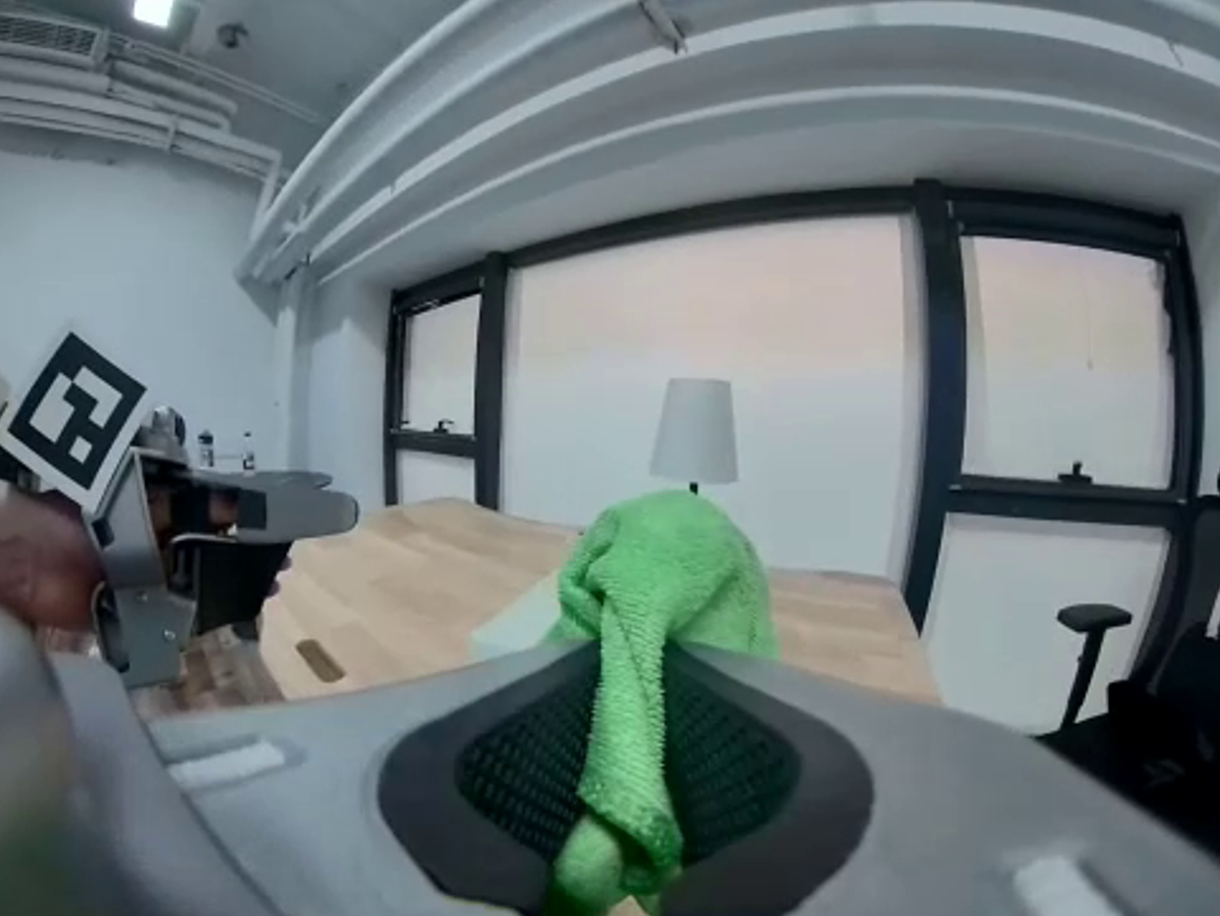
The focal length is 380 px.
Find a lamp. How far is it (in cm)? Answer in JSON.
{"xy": [693, 447], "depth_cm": 59.8}
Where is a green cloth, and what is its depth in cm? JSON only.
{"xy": [660, 569], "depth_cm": 10.3}
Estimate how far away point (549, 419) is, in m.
1.53
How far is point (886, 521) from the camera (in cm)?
97.3
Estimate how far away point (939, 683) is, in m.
0.86
